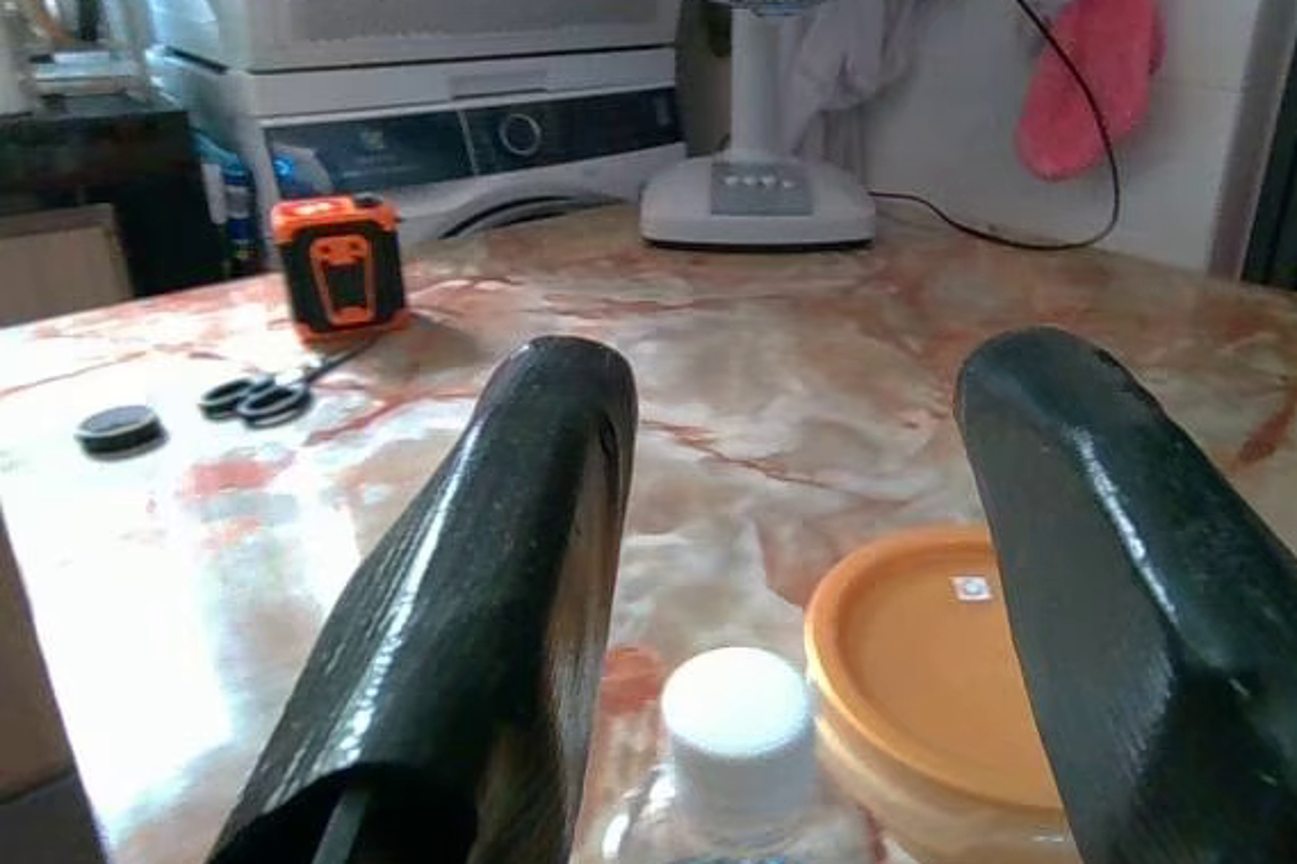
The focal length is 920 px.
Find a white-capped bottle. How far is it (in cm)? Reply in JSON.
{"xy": [737, 803], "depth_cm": 16.5}
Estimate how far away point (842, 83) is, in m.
1.114
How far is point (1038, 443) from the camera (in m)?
0.084
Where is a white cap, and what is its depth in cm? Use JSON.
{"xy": [737, 705], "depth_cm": 17.0}
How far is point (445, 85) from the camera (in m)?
1.048
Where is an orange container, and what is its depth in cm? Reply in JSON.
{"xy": [928, 735], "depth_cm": 27.2}
